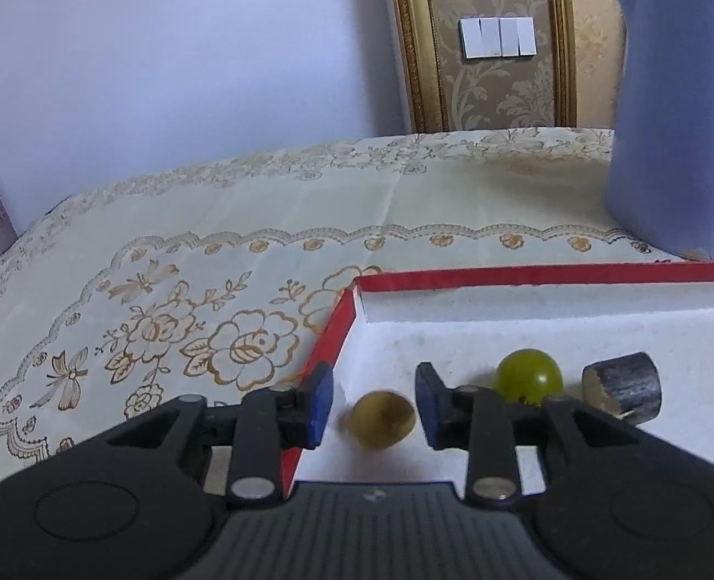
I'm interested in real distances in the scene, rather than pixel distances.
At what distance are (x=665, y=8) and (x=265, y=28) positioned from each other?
822 millimetres

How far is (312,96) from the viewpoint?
0.865 m

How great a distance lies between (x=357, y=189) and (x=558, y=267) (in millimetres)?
244

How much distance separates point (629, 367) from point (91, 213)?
683 millimetres

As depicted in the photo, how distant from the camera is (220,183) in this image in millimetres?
502

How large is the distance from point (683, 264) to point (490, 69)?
0.749 m

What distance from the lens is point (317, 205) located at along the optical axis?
0.395 m

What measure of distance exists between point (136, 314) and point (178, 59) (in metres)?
0.759

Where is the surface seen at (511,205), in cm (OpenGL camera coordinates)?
(13.3, 7.3, -33.4)

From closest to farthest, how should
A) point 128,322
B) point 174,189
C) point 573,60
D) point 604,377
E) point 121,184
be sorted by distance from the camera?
point 604,377 < point 128,322 < point 174,189 < point 121,184 < point 573,60

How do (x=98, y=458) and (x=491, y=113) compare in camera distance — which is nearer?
(x=98, y=458)

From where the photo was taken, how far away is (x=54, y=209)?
63.3cm

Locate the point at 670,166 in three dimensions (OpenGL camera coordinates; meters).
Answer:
(0.225, 0.086, -0.222)

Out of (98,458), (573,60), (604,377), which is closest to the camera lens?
(98,458)

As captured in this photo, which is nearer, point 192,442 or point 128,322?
point 192,442

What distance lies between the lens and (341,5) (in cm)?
74.3

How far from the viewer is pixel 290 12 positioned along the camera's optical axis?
745 mm

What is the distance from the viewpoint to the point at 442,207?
34.9 cm

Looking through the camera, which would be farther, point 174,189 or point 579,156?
point 174,189

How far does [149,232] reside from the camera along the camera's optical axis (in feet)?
1.416

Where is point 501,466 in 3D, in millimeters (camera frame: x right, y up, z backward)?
(26, -33, -67)

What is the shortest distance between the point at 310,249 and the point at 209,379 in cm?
14.1

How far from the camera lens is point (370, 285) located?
230 mm
